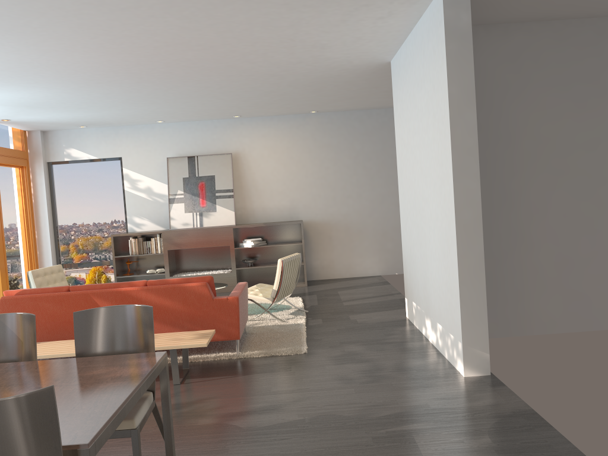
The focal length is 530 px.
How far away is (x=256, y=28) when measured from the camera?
4871 millimetres

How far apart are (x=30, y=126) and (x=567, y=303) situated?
873 cm

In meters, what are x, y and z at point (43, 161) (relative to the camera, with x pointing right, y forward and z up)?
(-4.82, 9.72, 1.14)

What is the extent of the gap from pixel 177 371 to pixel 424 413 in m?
2.15

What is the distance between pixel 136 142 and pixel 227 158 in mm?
1749

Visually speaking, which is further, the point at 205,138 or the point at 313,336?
the point at 205,138

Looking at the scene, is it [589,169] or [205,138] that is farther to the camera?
[205,138]

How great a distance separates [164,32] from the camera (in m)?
4.79

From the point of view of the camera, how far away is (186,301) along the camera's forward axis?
5.16 m

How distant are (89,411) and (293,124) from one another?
8.15 metres

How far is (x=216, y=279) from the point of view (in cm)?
931

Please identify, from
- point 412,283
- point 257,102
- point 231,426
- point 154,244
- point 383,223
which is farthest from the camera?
point 383,223

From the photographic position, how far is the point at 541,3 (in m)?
4.71

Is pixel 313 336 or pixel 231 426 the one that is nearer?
pixel 231 426

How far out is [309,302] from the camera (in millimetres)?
7888

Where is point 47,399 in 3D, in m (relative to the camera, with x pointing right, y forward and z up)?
(-0.87, 1.79, -0.60)

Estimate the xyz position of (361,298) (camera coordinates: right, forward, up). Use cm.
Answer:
(86, 793, -113)

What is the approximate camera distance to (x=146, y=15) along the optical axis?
4339 mm

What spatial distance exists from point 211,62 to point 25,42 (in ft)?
6.15

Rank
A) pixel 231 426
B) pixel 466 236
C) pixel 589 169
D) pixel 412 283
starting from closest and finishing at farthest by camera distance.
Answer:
pixel 231 426 < pixel 466 236 < pixel 589 169 < pixel 412 283

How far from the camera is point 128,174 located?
32.4 ft

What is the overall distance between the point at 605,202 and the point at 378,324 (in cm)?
275

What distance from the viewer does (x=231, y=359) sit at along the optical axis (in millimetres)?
5257
